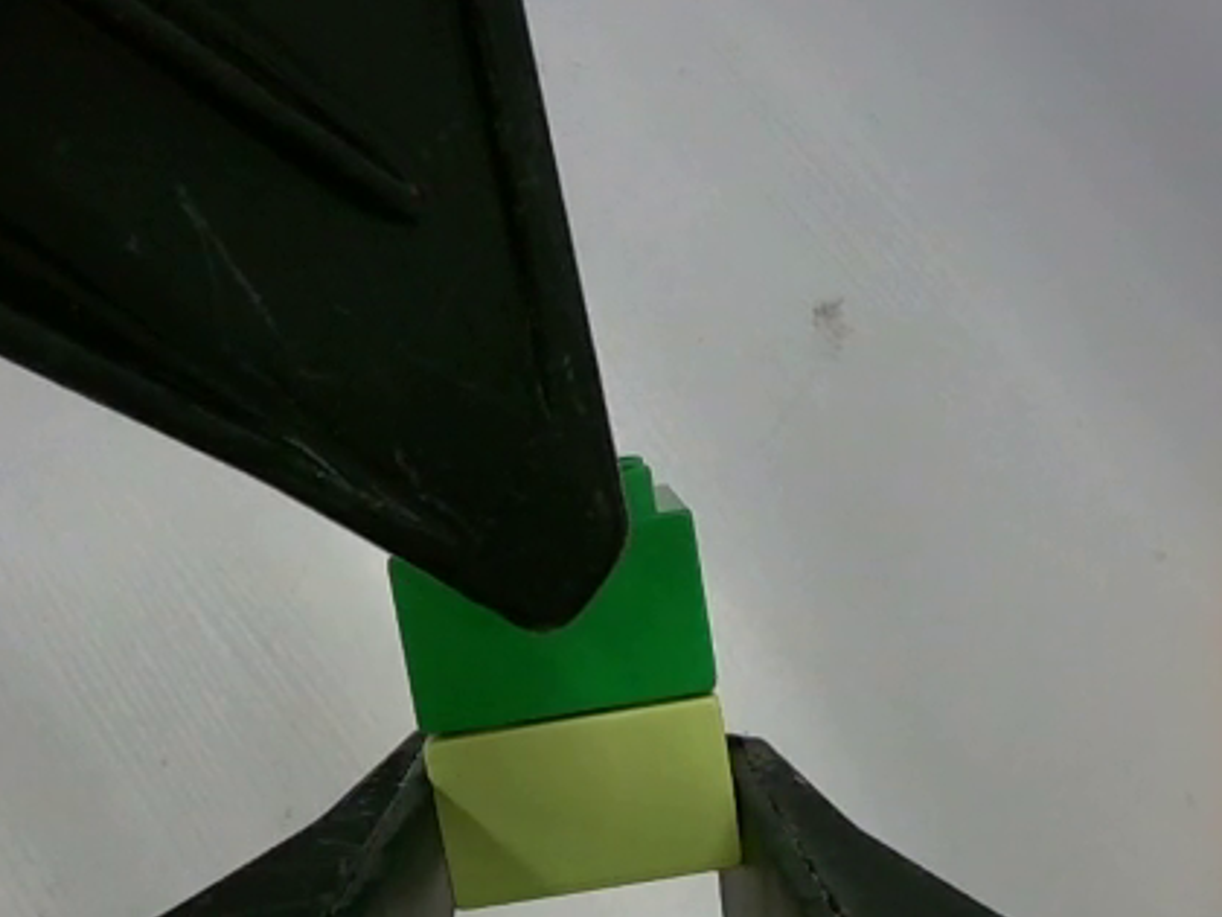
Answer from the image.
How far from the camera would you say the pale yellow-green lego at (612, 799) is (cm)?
about 12.1 centimeters

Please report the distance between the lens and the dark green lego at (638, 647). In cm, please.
about 11.8 centimeters

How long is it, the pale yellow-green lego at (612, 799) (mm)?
about 31 millimeters

